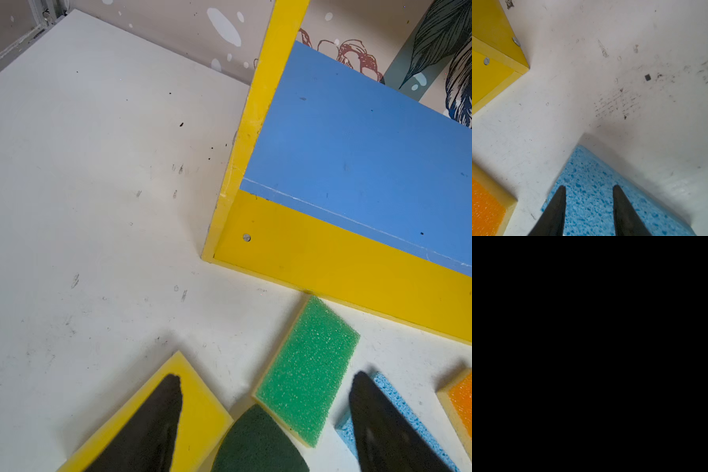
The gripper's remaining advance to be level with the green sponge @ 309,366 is 11.7 centimeters.
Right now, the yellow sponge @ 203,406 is 15.0 centimeters from the gripper tips.
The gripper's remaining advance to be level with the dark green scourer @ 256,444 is 6.1 centimeters.
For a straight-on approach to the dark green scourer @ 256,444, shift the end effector 0.5 centimeters to the left and 15.5 centimeters down.
